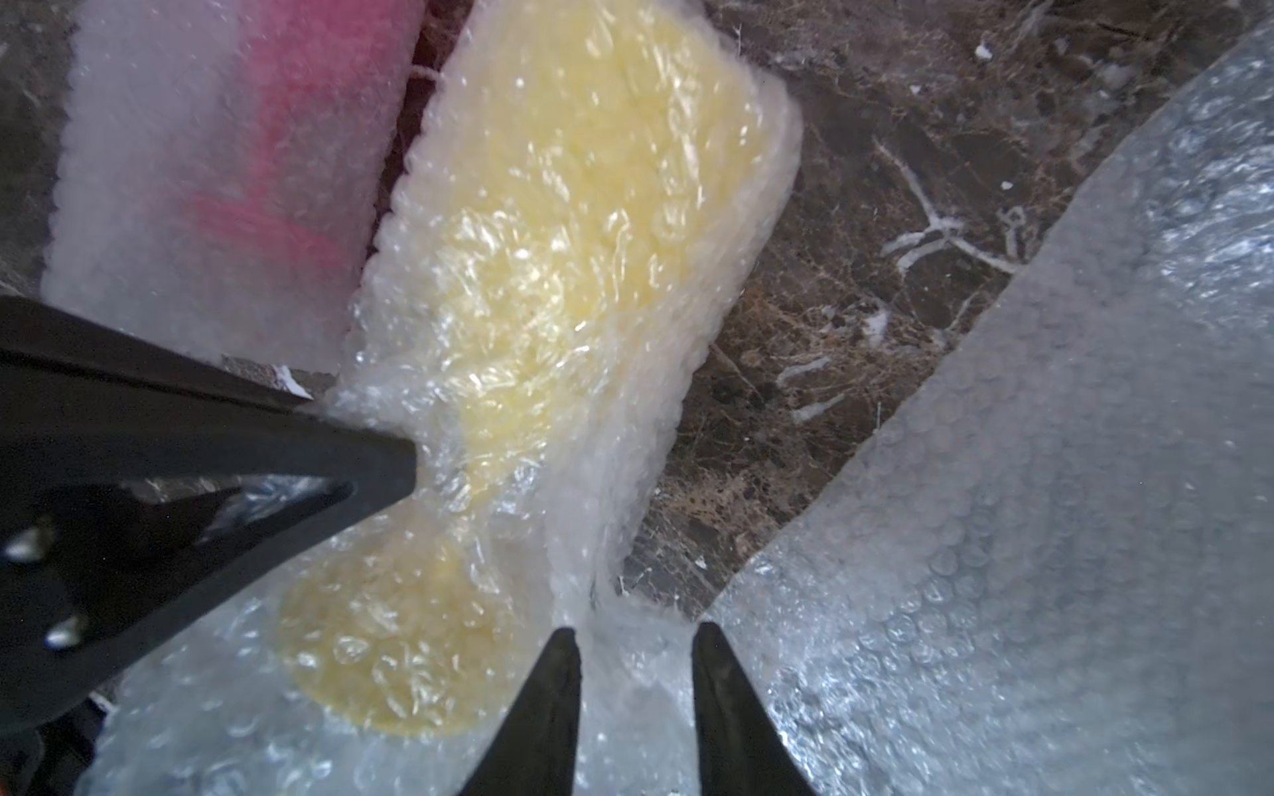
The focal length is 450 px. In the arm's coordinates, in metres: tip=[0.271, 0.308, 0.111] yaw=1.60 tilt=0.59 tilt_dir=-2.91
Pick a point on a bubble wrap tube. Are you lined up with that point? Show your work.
Bubble wrap tube: pixel (232, 109)
Going straight down, the gripper lands at: (666, 550)
Offset right in the image: about -0.142 m
Offset up in the image: about 0.145 m
Image right, in the arm's axes = (cos(yaw), sin(yaw)) = (cos(1.60), sin(1.60)) = (-0.029, 1.000)
Image up, in the arm's axes = (-sin(yaw), cos(yaw)) = (-1.000, -0.029)
Move = offset right * image right + offset up * image up = -0.142 * (-0.029, 1.000) + 0.145 * (-1.000, -0.029) = (-0.141, -0.146) m
Target = tip + move = (0.271, 0.308) + (-0.141, -0.146) = (0.130, 0.162) m
Distance to move = sqrt((-0.141)^2 + (-0.146)^2) = 0.203 m
Lined up (within 0.02 m)? 0.203 >= 0.02, so no
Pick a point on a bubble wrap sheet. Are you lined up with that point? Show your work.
Bubble wrap sheet: pixel (1002, 620)
Going straight down, the gripper lands at: (666, 550)
Offset right in the image: about 0.128 m
Offset up in the image: about -0.018 m
Image right, in the arm's axes = (cos(yaw), sin(yaw)) = (cos(1.60), sin(1.60)) = (-0.029, 1.000)
Image up, in the arm's axes = (-sin(yaw), cos(yaw)) = (-1.000, -0.029)
Move = offset right * image right + offset up * image up = 0.128 * (-0.029, 1.000) + (-0.018) * (-1.000, -0.029) = (0.014, 0.129) m
Target = tip + move = (0.271, 0.308) + (0.014, 0.129) = (0.285, 0.437) m
Distance to move = sqrt(0.014^2 + 0.129^2) = 0.130 m
Lined up (within 0.02 m)? 0.130 >= 0.02, so no
